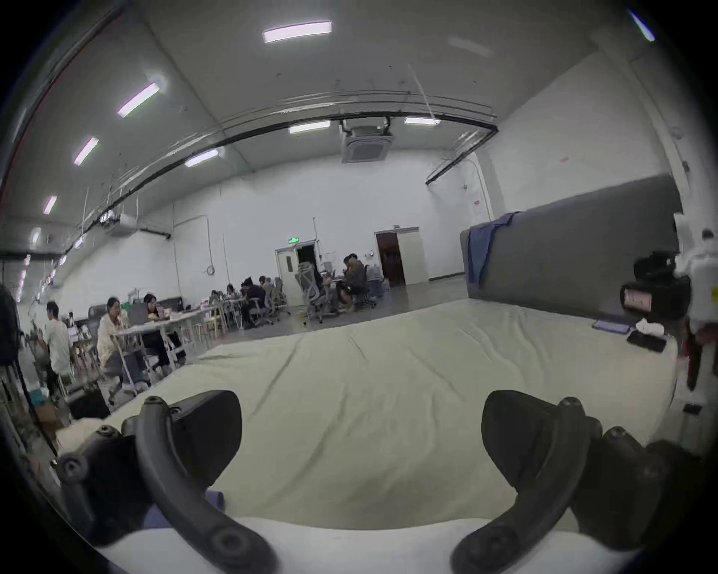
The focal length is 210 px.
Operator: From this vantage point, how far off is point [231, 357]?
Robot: about 1.018 m
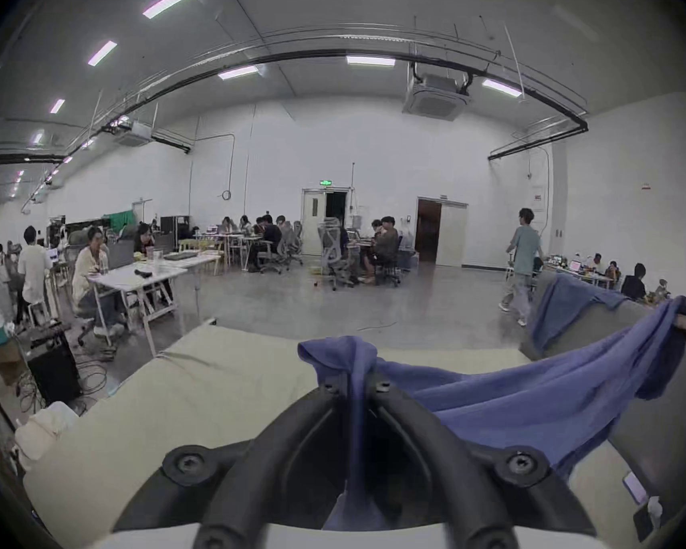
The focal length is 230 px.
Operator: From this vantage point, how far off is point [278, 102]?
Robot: about 5.939 m
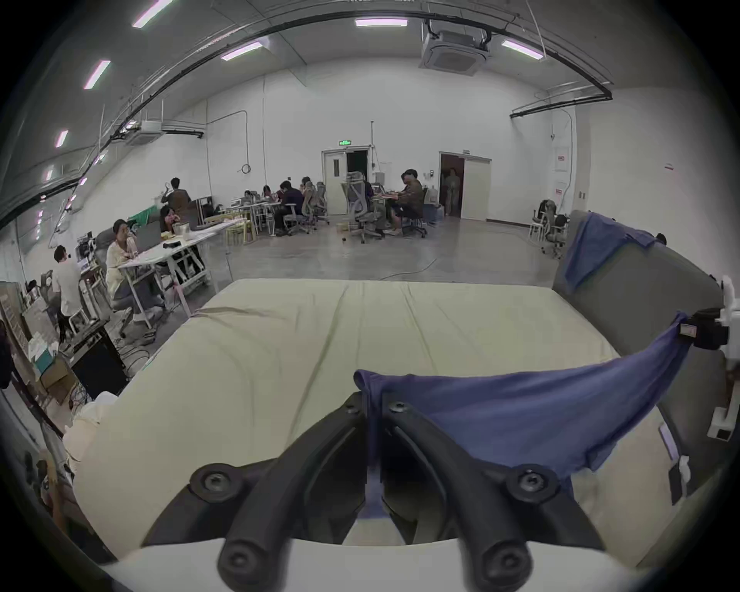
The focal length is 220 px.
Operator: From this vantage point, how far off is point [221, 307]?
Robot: about 0.890 m
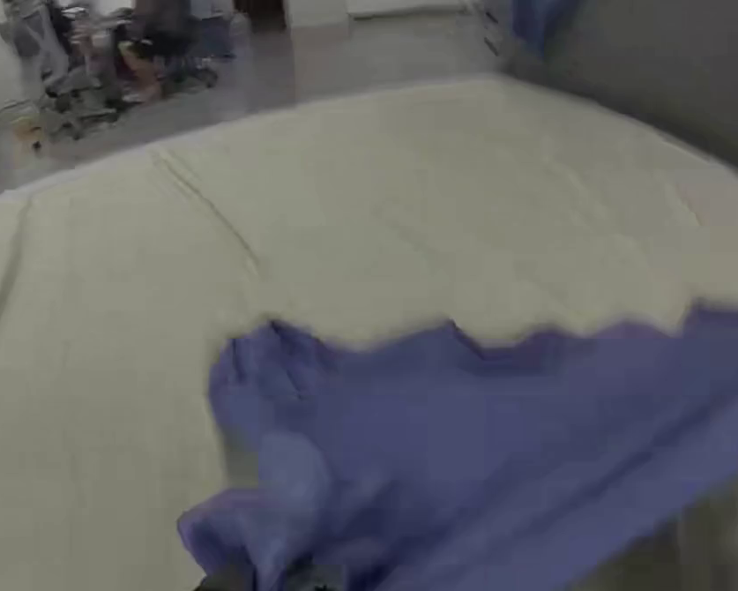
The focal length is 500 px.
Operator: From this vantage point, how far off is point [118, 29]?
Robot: about 3.336 m
